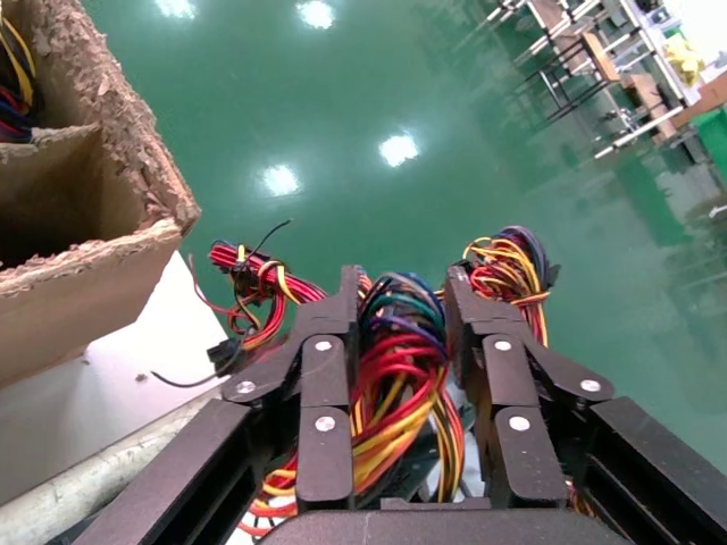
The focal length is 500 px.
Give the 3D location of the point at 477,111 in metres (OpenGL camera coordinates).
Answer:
(0.714, 1.005, -3.092)

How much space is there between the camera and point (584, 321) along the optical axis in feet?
9.23

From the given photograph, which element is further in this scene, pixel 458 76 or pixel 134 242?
pixel 458 76

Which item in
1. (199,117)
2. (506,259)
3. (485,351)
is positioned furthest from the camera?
(199,117)

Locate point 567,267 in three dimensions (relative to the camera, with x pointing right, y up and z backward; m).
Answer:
(1.225, 0.031, -2.957)

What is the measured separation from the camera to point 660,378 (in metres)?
3.06

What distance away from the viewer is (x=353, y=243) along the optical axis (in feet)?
6.81

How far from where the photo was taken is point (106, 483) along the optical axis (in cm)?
26.8

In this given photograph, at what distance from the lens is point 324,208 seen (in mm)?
2058

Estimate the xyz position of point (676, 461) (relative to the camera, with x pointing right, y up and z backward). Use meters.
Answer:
(0.052, -0.031, -0.080)

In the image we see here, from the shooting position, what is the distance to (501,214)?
2.79m

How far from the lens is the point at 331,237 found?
2021 mm

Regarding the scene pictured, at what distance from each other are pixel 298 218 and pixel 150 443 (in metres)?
1.71

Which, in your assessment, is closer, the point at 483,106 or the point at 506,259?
the point at 506,259

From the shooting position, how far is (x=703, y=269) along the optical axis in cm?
417.0

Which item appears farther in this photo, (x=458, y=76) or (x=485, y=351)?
(x=458, y=76)

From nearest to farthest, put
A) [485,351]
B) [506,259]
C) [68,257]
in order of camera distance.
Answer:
[485,351]
[68,257]
[506,259]

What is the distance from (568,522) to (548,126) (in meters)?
3.91

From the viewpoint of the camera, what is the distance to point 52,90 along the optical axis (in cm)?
32.0

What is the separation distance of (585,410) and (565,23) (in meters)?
4.13

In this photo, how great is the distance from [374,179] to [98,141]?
6.671ft

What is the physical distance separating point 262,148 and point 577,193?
2.36 meters

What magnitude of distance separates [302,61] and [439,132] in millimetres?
848
